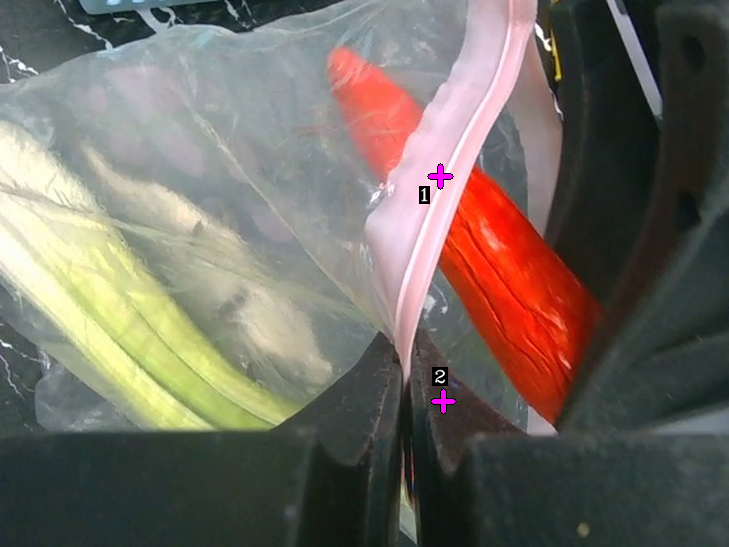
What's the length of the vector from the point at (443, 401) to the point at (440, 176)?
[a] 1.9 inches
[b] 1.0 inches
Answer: a
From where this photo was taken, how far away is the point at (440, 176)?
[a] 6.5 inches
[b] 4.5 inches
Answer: b
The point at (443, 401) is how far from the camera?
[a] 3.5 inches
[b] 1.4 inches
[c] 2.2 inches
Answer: a
